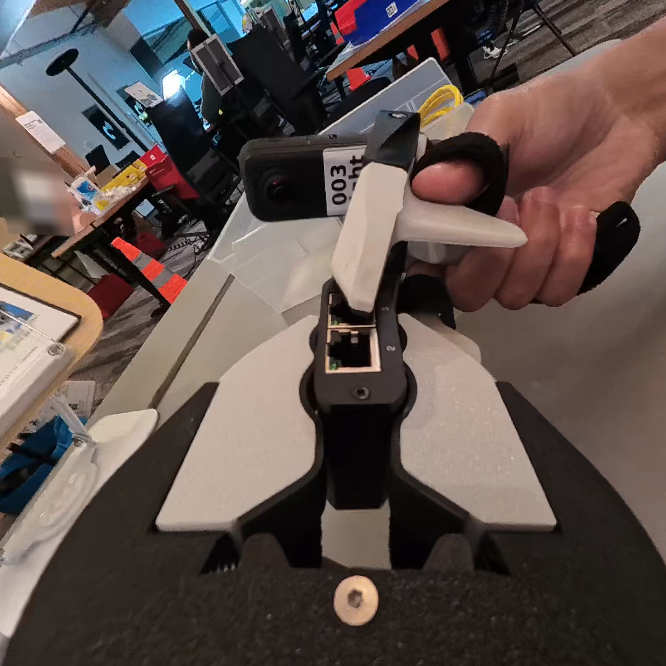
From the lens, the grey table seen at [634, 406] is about 16.9 centimetres away.
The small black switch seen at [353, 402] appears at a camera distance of 8.0 centimetres.
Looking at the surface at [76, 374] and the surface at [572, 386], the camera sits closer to the surface at [572, 386].
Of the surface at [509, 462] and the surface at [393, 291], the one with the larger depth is the surface at [393, 291].
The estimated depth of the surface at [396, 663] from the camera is 4.1 centimetres.
